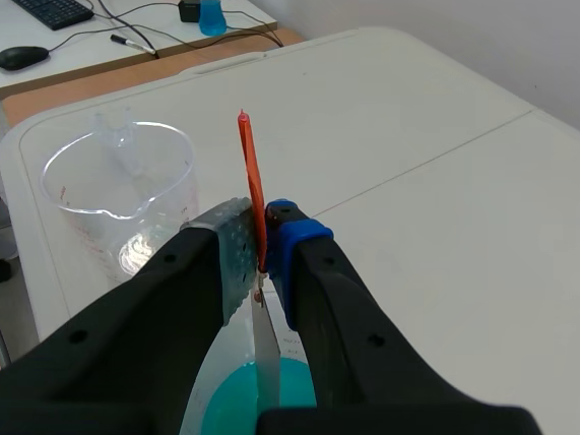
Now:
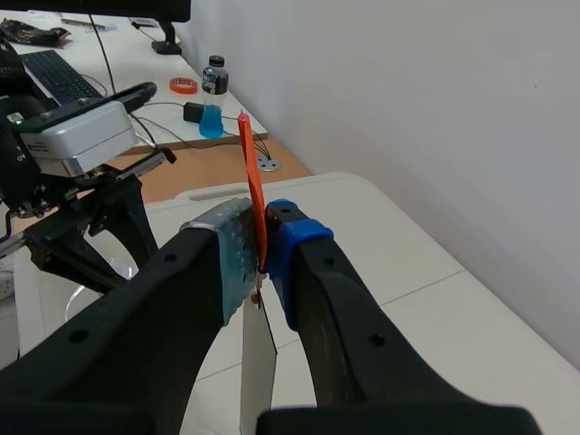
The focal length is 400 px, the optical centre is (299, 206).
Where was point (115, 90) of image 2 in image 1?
[101, 2]
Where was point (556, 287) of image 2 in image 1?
out of view
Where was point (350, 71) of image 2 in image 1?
out of view
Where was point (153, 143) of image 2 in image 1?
[152, 49]
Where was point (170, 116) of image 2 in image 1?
[166, 20]
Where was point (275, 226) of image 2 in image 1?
on the gripper
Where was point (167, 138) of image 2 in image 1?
[166, 42]
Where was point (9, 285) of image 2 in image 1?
hidden
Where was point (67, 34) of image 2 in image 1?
out of view
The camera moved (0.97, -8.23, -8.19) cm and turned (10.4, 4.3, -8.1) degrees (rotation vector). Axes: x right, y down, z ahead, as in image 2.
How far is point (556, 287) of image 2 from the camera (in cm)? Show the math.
Same point in image 1: out of view, so can't triangulate
Depth by eye ≈ 60.0 cm
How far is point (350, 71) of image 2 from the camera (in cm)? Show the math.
Same point in image 1: out of view, so can't triangulate
Depth by eye ≈ 88.3 cm
